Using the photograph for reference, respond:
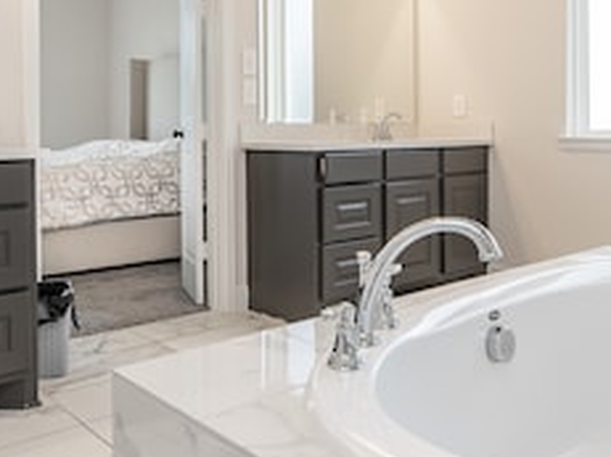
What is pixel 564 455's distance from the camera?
168 cm

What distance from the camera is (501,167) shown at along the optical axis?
371 cm

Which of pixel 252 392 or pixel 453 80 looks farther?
pixel 453 80

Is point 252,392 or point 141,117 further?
point 141,117

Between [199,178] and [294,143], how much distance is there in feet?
1.60

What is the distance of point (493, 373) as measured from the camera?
5.07 feet

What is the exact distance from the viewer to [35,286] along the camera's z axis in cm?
221

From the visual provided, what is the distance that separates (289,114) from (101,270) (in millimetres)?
1568

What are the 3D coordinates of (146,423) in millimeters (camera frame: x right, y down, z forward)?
(-249, 294, 1124)

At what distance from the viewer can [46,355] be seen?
2.49 m

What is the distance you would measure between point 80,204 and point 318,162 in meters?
1.62

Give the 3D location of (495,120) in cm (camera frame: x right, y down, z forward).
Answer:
(101, -60, 368)

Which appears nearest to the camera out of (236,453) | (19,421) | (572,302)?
(236,453)

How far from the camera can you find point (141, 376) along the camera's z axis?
3.86ft

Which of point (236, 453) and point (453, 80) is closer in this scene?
point (236, 453)

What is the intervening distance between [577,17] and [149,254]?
9.12ft

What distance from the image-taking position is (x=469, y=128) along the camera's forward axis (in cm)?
381

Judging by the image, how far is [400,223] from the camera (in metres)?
3.30

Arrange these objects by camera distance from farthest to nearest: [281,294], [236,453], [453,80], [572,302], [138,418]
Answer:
[453,80], [281,294], [572,302], [138,418], [236,453]

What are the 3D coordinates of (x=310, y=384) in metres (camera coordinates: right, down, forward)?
(0.01, 0.23, 1.10)

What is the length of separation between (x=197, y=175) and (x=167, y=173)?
3.48 feet

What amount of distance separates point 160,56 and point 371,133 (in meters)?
2.90

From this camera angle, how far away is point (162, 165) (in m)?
4.25
